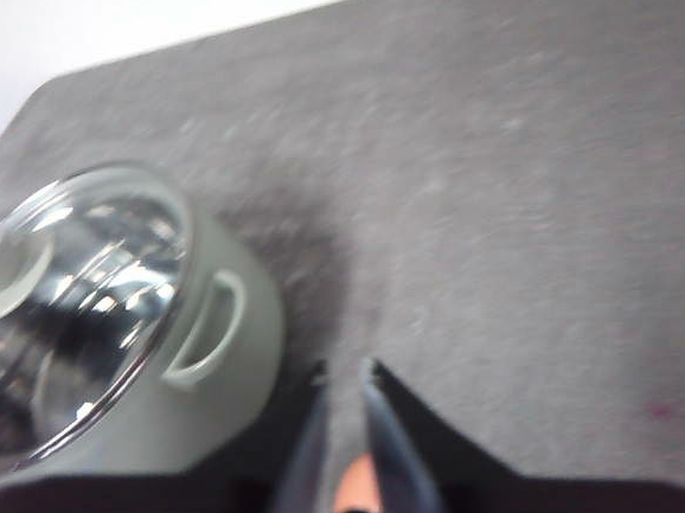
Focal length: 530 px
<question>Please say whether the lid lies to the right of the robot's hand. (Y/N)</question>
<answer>N</answer>
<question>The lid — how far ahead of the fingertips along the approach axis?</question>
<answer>approximately 28.8 centimetres</answer>
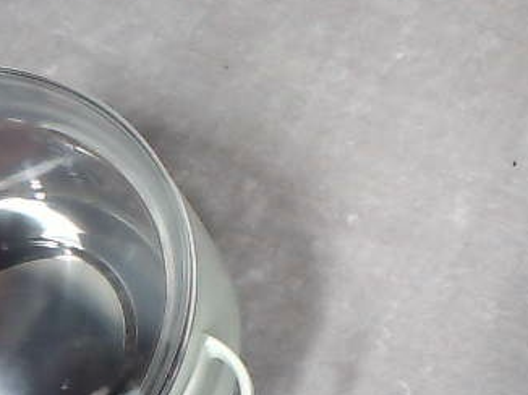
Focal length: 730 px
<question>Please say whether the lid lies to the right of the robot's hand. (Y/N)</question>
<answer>N</answer>
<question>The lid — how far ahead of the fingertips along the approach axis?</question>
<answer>approximately 30.3 centimetres</answer>
